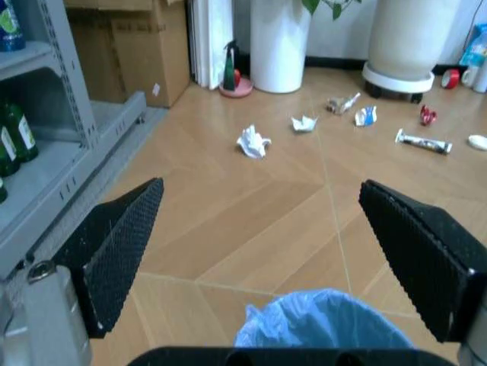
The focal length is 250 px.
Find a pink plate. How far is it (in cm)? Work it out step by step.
Location: (246, 85)
Opposite edges: (221, 94), (252, 84)
Size in pixels = √((252 − 221)² + (94 − 84)²) = 33 px
Actual size ≈ 20.5 cm
Depth = focal length × actual size / size in pixels = 250 × 20.5 / 33 = 155.3 cm
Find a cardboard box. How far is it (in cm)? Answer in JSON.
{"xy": [132, 49], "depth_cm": 118.2}
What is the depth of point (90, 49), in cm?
119.9
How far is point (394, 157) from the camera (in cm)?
103.0
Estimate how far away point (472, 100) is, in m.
1.468
